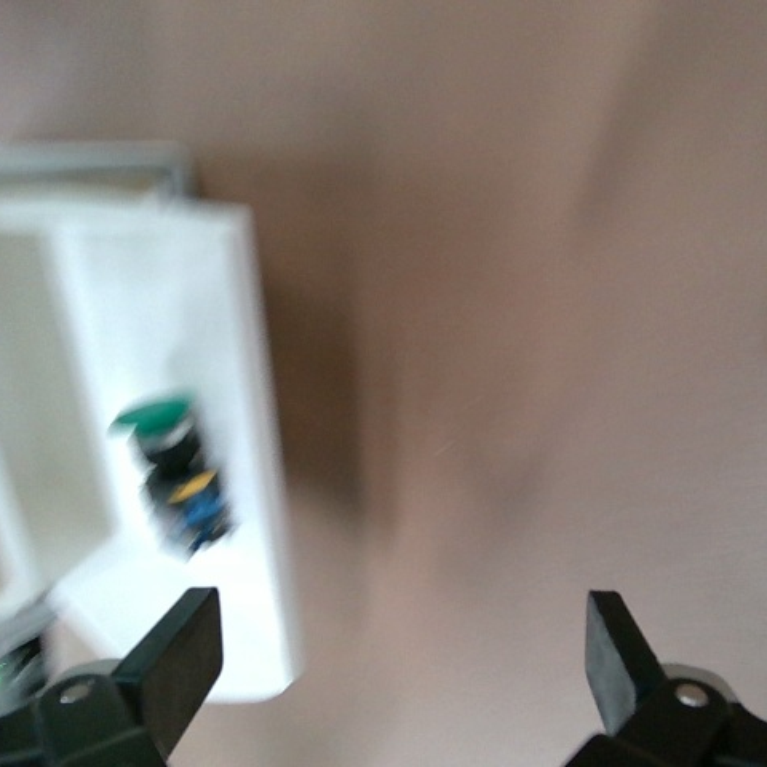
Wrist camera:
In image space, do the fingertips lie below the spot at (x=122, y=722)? no
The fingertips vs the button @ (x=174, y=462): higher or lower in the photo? lower
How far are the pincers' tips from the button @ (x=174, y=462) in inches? 9.0
